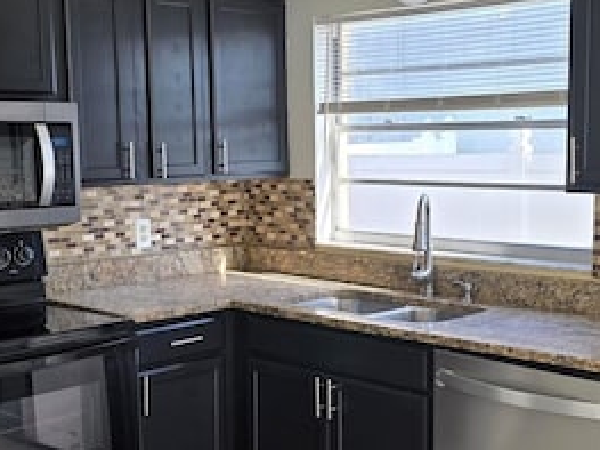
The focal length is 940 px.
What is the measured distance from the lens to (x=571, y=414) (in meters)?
2.43

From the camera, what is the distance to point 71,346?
2.89 m

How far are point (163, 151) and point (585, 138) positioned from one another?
1.59 metres

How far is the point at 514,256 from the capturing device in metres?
3.34

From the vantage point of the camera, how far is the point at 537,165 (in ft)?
10.7

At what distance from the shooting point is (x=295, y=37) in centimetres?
393

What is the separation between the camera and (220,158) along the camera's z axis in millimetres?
3734

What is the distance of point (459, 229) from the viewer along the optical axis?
352 cm

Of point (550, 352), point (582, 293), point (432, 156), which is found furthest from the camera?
point (432, 156)

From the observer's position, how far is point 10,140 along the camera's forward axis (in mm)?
3065

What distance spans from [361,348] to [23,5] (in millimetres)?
1565

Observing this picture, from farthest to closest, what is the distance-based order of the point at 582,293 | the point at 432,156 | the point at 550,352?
1. the point at 432,156
2. the point at 582,293
3. the point at 550,352

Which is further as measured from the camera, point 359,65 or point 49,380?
point 359,65

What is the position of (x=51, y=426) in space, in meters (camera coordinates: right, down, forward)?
(-0.75, 0.61, 2.89)

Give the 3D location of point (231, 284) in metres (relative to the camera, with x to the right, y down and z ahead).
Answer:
(-0.27, 0.23, 3.72)

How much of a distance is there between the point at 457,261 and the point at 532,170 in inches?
17.3

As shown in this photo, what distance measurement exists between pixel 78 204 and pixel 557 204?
163cm

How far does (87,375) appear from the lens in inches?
116

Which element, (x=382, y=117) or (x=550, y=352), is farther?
(x=382, y=117)

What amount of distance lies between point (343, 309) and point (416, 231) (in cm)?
42

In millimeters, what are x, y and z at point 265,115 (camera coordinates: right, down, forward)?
(-138, -451, 3903)

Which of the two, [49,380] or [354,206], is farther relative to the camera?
[354,206]

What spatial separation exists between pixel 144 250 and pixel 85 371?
39.0 inches
